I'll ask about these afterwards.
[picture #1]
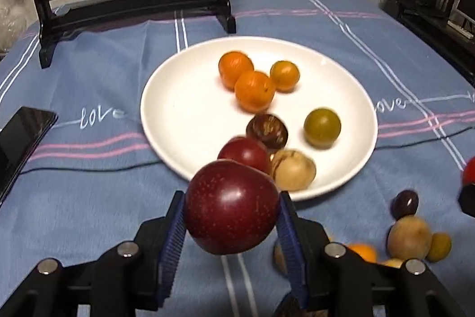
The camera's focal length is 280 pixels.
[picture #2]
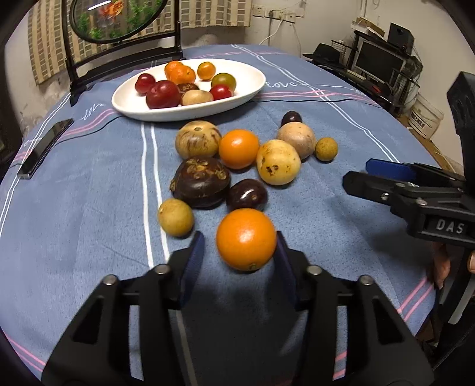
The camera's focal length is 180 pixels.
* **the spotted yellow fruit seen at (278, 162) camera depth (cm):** 14
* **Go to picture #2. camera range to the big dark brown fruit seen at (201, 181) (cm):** 13
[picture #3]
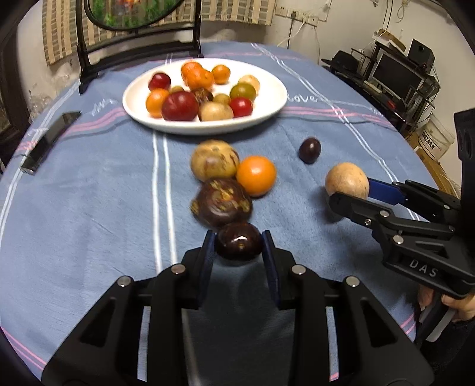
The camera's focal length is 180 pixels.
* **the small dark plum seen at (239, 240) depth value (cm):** 11
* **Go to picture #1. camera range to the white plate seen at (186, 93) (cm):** 32
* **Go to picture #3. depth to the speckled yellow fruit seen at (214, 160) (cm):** 15
